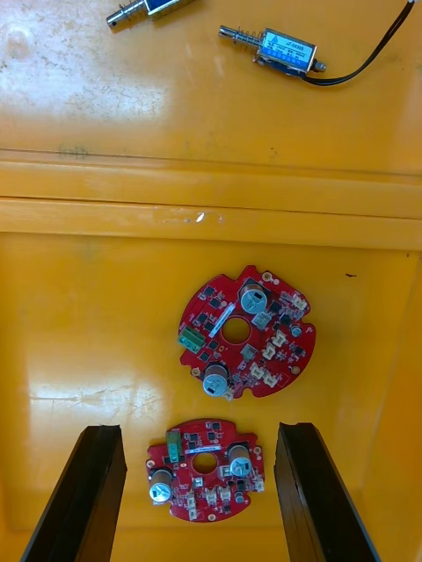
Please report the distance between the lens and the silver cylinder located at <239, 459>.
Roughly 25.3 centimeters
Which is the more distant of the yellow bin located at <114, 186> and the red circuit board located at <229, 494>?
The red circuit board
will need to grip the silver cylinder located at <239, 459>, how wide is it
Roughly 1.5 centimeters
